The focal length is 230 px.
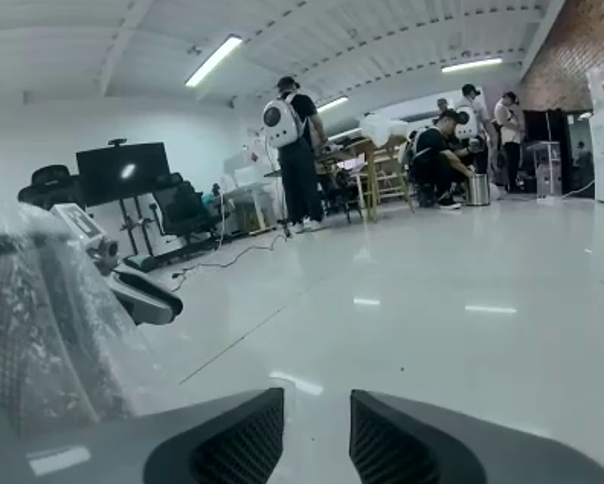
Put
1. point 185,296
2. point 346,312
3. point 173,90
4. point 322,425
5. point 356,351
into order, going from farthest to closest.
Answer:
point 173,90 > point 185,296 > point 346,312 > point 356,351 > point 322,425

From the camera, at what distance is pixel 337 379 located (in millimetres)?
292

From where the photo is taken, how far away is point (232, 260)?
67.63 inches

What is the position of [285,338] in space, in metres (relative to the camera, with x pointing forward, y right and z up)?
(0.443, -0.035, -0.196)

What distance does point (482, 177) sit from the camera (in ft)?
6.012

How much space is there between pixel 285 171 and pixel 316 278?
1.839 m

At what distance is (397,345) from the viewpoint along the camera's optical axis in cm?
33.3

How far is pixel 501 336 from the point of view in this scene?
0.271 meters

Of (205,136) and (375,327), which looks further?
(205,136)

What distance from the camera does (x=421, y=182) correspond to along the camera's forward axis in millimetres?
2477

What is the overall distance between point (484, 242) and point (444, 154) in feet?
5.887

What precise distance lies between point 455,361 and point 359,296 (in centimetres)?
31.0

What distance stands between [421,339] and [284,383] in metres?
0.237

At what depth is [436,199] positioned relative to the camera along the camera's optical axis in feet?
7.715

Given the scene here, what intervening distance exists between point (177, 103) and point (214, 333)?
4.656 metres

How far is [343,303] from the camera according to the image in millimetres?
546

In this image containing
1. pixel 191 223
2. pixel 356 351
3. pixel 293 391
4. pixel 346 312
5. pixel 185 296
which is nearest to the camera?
pixel 293 391

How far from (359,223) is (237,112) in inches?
161.94

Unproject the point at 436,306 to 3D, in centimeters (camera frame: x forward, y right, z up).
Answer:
(42.0, 28.3, -12.7)

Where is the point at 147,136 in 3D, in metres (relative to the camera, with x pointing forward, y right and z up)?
(3.275, -2.470, 1.759)

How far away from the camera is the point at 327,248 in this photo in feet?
4.335

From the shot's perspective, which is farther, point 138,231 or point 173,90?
point 173,90

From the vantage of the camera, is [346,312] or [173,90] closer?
[346,312]
